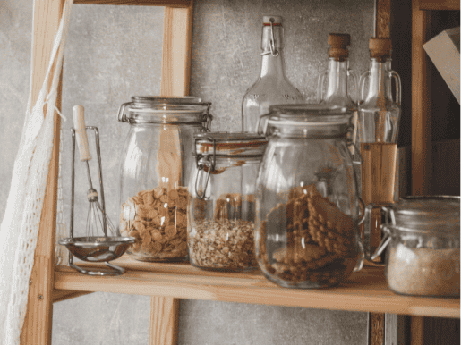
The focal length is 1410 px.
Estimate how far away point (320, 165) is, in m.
1.526
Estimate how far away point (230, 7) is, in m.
1.881
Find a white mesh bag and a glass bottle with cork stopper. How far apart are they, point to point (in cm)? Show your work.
White mesh bag: at (20, 222), depth: about 157.1 cm
Glass bottle with cork stopper: at (378, 135), depth: about 166.7 cm
Gap across the image: about 42.4 cm
Depth gap = 166.7 - 157.1 = 9.6 cm
Straight-line distance = sqrt(gap across the image^2 + depth gap^2) = sqrt(42.4^2 + 9.6^2) = 43.5 cm
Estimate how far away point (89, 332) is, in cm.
194.2
